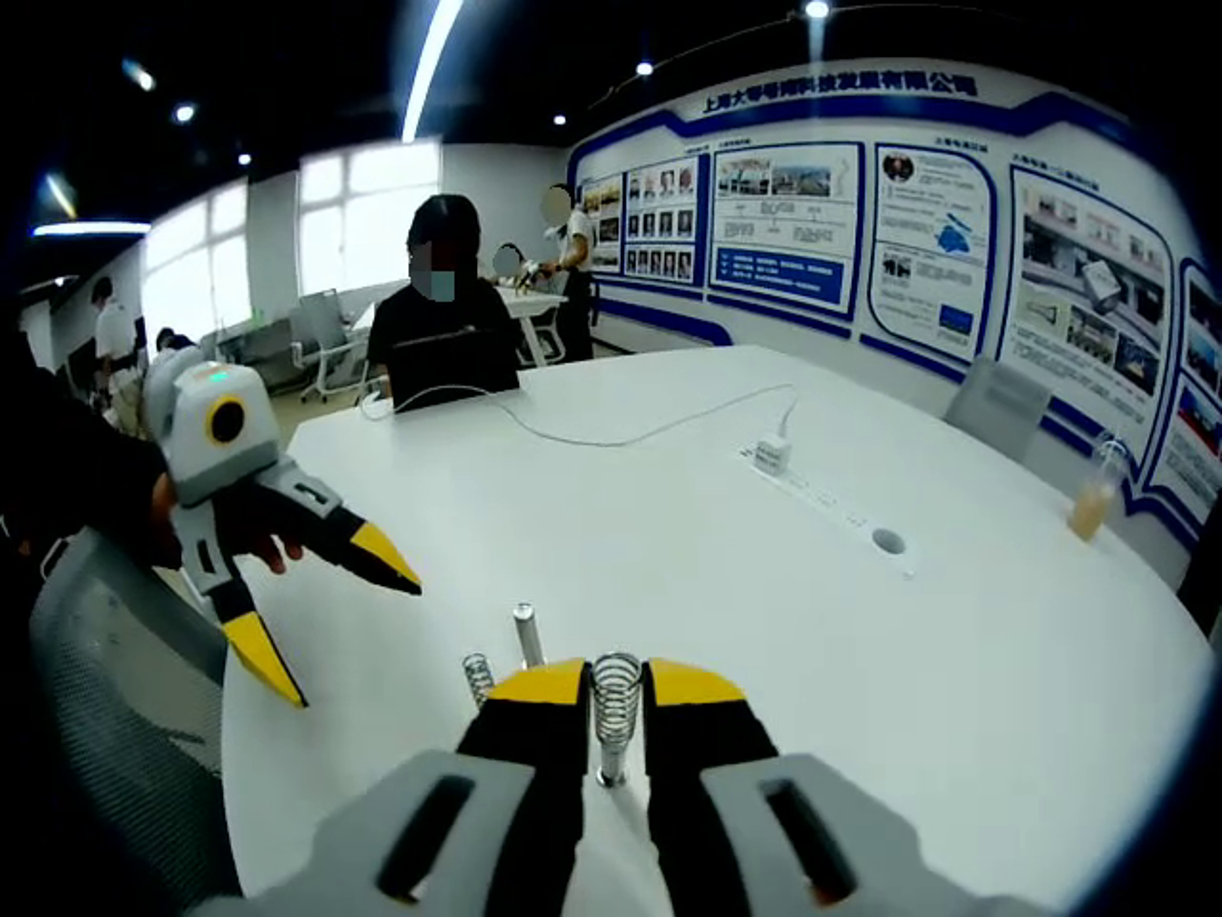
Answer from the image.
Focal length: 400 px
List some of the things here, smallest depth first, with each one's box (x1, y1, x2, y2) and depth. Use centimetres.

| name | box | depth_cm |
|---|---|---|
| silver metal cylinder | [514, 602, 544, 669] | 19.9 |
| white power adapter | [754, 434, 792, 476] | 43.3 |
| black laptop | [388, 327, 519, 413] | 60.3 |
| gray mesh chair | [290, 288, 367, 403] | 193.1 |
| framed wall poster | [710, 141, 863, 317] | 193.9 |
| framed wall poster | [624, 157, 703, 285] | 286.6 |
| framed wall poster | [582, 172, 622, 273] | 353.8 |

